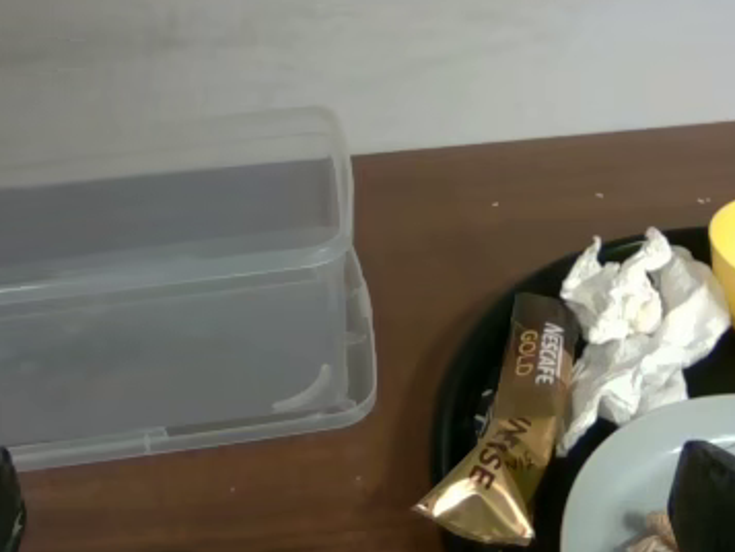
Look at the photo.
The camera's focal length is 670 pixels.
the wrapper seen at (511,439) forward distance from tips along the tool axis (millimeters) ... 141
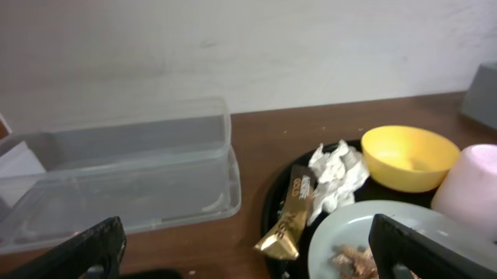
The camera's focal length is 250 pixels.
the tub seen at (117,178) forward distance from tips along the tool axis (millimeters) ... 160
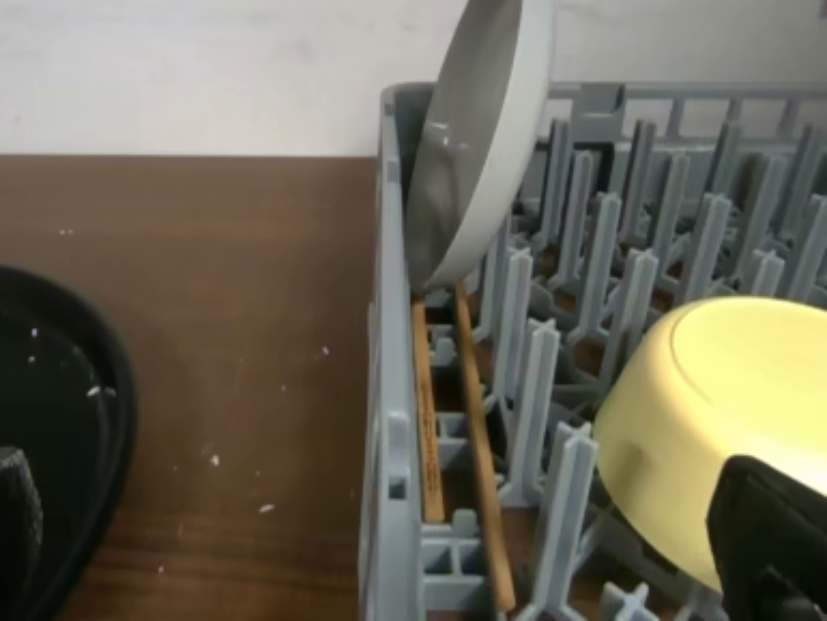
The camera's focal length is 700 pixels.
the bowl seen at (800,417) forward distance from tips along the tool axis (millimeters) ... 92
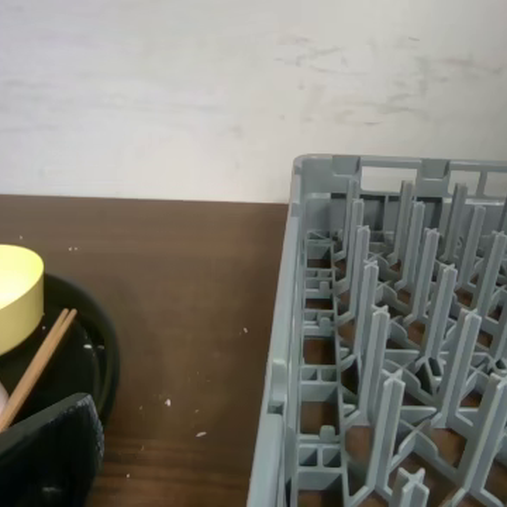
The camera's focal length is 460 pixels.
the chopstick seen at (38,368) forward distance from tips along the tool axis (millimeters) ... 184
